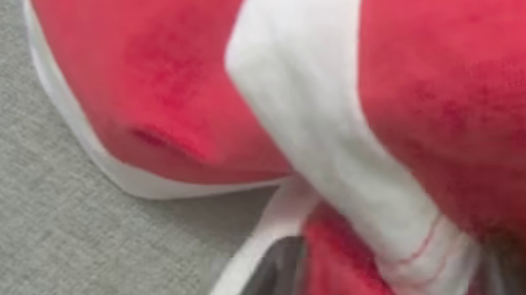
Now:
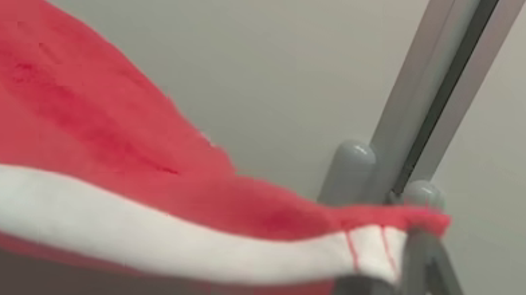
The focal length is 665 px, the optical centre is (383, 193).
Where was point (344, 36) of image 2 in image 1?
out of view
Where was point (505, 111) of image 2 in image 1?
out of view
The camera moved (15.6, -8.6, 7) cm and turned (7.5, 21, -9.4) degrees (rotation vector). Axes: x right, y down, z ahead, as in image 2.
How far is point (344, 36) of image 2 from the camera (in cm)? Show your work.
Match in image 1: out of view, so can't triangulate
Depth ≈ 56.7 cm
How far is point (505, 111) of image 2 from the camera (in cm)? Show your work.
Match in image 1: out of view, so can't triangulate
Depth ≈ 54.2 cm
